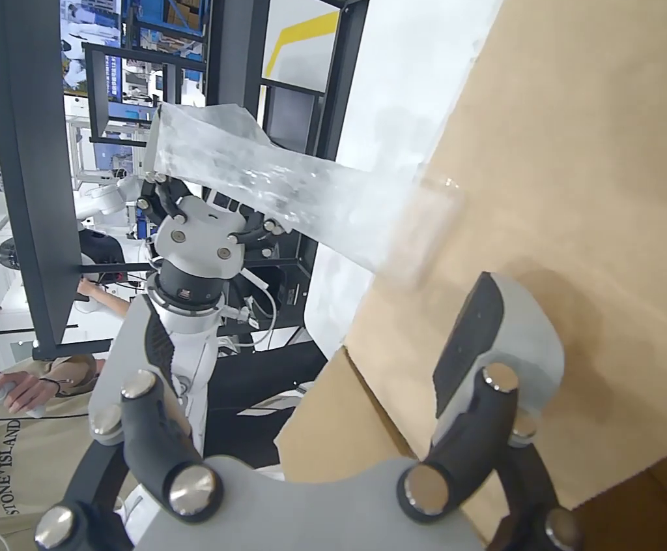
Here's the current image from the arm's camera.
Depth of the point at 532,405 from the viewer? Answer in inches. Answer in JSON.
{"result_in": 3.1}
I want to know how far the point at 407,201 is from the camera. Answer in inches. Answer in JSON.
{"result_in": 5.5}
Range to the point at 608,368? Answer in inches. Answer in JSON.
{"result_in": 3.5}
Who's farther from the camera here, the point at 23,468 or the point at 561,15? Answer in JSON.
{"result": "point at 23,468"}
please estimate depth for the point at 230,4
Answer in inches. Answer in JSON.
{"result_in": 22.2}
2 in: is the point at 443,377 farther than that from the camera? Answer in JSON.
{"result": true}
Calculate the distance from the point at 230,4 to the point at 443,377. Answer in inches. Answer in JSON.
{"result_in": 30.4}
